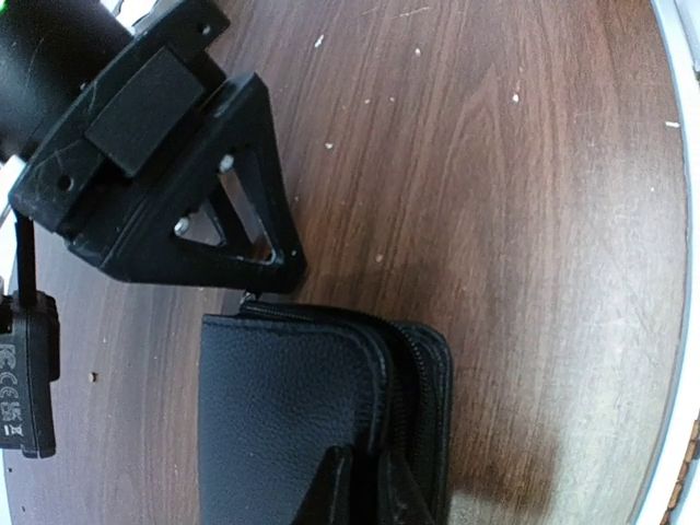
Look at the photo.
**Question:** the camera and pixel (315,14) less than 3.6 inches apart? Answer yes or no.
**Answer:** No.

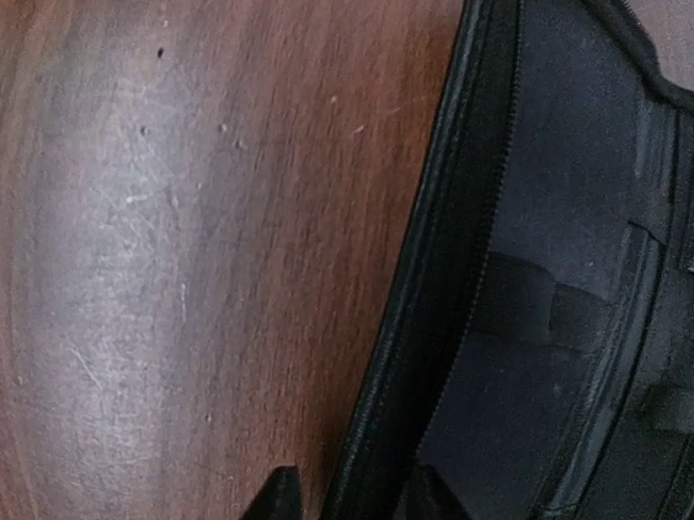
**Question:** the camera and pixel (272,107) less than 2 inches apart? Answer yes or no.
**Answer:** No.

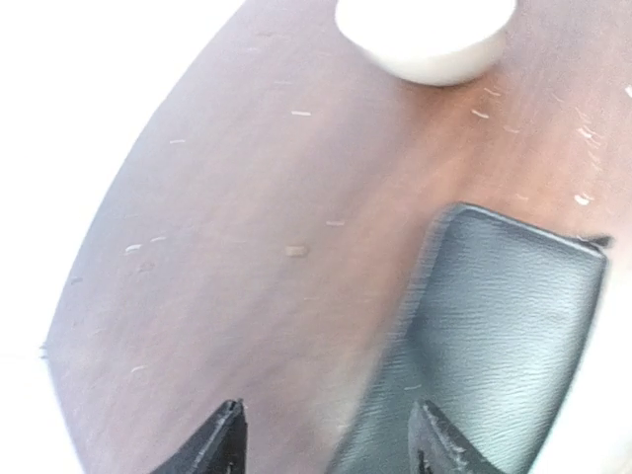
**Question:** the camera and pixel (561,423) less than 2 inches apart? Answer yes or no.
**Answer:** No.

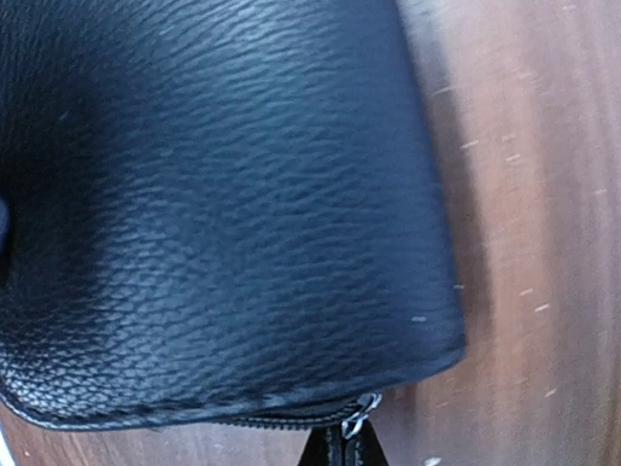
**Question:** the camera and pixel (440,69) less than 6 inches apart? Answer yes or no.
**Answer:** Yes.

